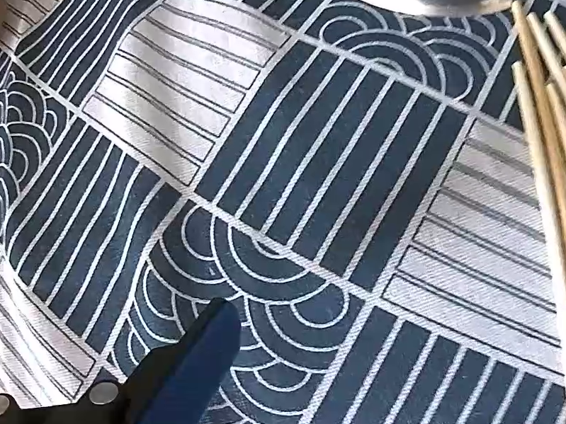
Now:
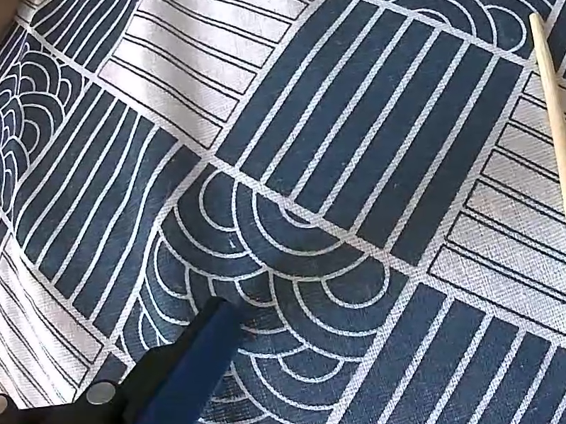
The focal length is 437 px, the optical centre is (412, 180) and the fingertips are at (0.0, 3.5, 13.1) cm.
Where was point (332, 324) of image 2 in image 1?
[300, 341]
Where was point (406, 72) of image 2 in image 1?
[362, 119]
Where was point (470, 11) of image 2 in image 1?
[422, 61]
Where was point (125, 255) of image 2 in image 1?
[114, 280]
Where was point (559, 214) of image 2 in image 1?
[496, 247]
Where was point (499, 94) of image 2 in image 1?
[445, 140]
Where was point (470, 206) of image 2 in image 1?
[418, 240]
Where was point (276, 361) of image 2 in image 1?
[252, 373]
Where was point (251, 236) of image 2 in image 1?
[228, 264]
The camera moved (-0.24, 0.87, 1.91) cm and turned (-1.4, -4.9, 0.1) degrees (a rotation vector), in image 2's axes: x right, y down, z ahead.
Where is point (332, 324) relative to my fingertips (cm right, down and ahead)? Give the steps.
Match in image 1: (300, 341)
Lens distortion: too large to triangulate
Depth ≈ 11.4 cm
Right of the camera ≈ -2.2 cm
Down from the camera ≈ 3.9 cm
From the fingertips = (right, down, depth) − fingertips = (-2.2, 3.9, 11.4) − (0.0, 3.5, 13.1) = (-2.2, 0.4, -1.7) cm
Between the fingers? maybe
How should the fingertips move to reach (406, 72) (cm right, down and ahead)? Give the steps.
Match in image 1: (362, 119)
Lens distortion: small
Corrected for the turn = (362, 119) rotated by (1.4, 4.9, -0.1) degrees = (399, 109)
Disparity in y = 109 − 72 = 37 px
Pixels from centre = 109 − 180 = -71 px
Depth = (focal length × move down − pixels from centre × move ahead) ÷ disparity = (437 × 0.87 − (-71) × 1.91) ÷ 37 = (380.19 − (-135.61)) ÷ 37 = 515.8 ÷ 37 = 13.9 cm
Right of the camera = (x − centre x) × depth ÷ focal length = (406 − 412) × 13.9 ÷ 437 = -0.2 cm
Down from the camera = (y − centre y) × depth ÷ focal length = (72 − 180) × 13.9 ÷ 437 = -3.4 cm
From the fingertips = (right, down, depth) − fingertips = (-0.2, -3.4, 13.9) − (0.0, 3.5, 13.1) = (-0.2, -6.9, 0.8) cm
Between the fingers? no
